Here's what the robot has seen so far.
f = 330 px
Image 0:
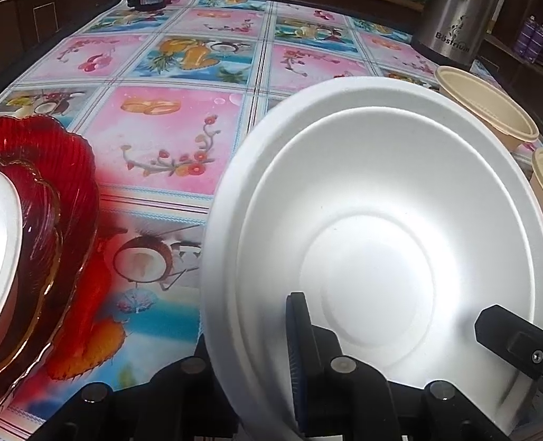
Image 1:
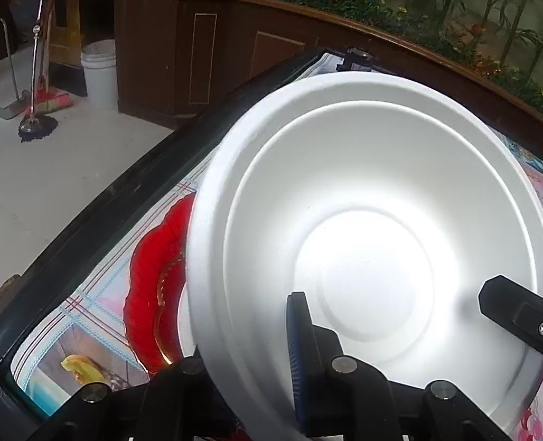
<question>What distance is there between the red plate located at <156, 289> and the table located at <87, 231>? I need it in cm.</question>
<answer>Going straight from the red plate located at <156, 289> to the table located at <87, 231> covers 11.0 cm.</answer>
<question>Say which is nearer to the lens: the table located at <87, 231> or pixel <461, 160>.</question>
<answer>Of the table located at <87, 231> and pixel <461, 160>, the camera is closer to pixel <461, 160>.</answer>
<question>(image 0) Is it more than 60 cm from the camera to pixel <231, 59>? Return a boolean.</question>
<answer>false</answer>
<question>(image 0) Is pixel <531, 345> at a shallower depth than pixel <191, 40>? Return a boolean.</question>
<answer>true</answer>
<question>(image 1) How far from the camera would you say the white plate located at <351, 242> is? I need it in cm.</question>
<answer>Seen from the camera, the white plate located at <351, 242> lies at a depth of 14.5 cm.</answer>
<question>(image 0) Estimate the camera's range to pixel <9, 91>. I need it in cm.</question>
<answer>As far as I can tell, pixel <9, 91> is 26.0 cm from the camera.</answer>
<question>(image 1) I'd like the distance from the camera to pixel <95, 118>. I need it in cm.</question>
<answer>Seen from the camera, pixel <95, 118> lies at a depth of 161.8 cm.</answer>
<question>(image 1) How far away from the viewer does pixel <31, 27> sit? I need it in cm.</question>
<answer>Pixel <31, 27> sits 244.9 cm from the camera.</answer>
